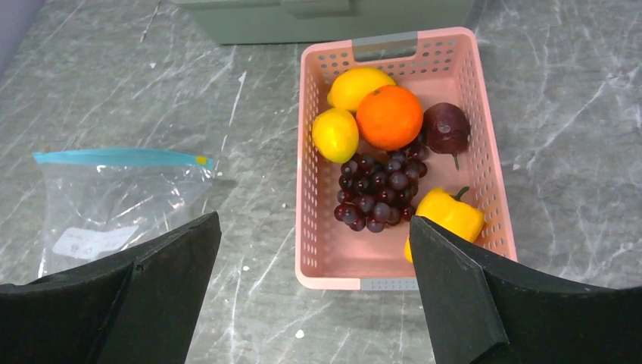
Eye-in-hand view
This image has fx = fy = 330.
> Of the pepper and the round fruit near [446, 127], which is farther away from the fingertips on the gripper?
The round fruit.
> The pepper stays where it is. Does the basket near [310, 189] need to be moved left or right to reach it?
Right.
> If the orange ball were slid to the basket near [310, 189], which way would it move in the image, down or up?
Down.
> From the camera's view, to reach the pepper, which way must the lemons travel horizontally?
Right.
